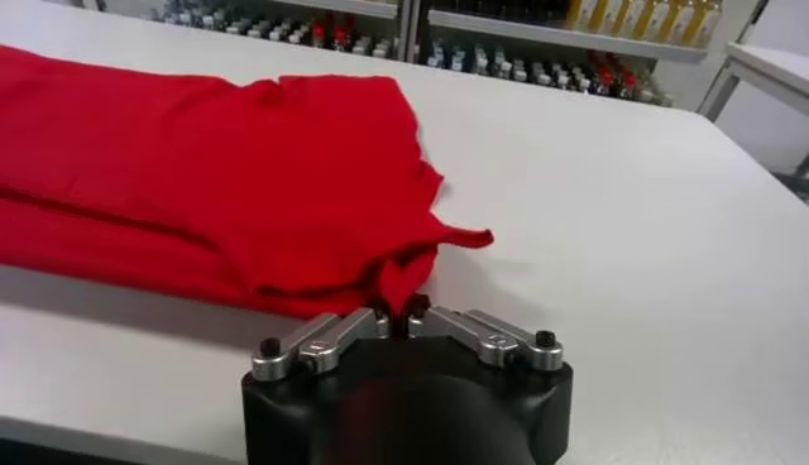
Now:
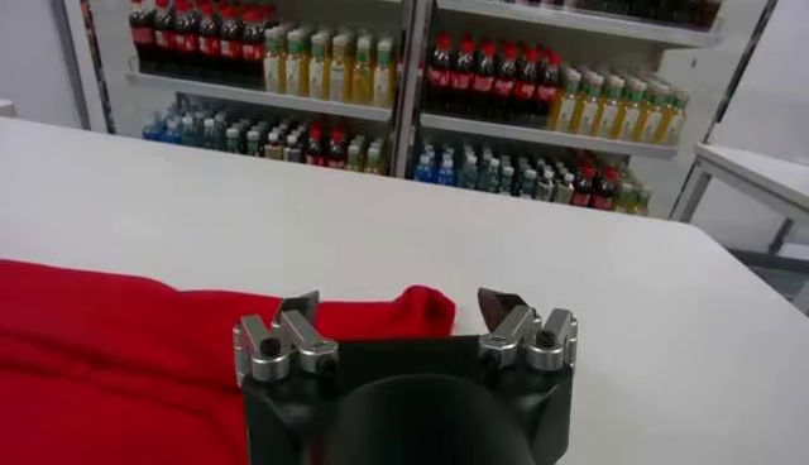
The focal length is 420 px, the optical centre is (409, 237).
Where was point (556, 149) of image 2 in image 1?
[574, 54]
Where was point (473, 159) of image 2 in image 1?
[483, 62]
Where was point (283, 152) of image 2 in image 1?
hidden
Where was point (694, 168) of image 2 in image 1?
[722, 71]
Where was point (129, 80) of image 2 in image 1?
out of view
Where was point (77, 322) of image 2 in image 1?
[51, 163]
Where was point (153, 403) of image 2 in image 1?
[121, 228]
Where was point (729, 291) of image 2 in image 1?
[719, 171]
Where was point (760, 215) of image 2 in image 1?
[793, 133]
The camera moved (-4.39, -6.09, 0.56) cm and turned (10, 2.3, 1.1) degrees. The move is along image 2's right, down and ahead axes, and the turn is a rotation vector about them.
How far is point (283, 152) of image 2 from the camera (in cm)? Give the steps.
In image 1: hidden, so can't triangulate
Depth by eye ≈ 148.1 cm
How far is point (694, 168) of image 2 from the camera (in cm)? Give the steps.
In image 1: (722, 71)
Lens distortion: small
Corrected for the turn = (722, 71) rotated by (-10, -2.3, -1.1) degrees = (679, 149)
Parallax in y = 149 - 168 = -19 px
Pixels from centre = 149 - 237 = -88 px
Depth = (focal length × move down - pixels from centre × move ahead) / parallax = (420 × (-6.09) - (-88) × 0.56) / (-19) = (-2557.8 - (-49.28)) / (-19) = -2508.52 / (-19) = 132.0 cm
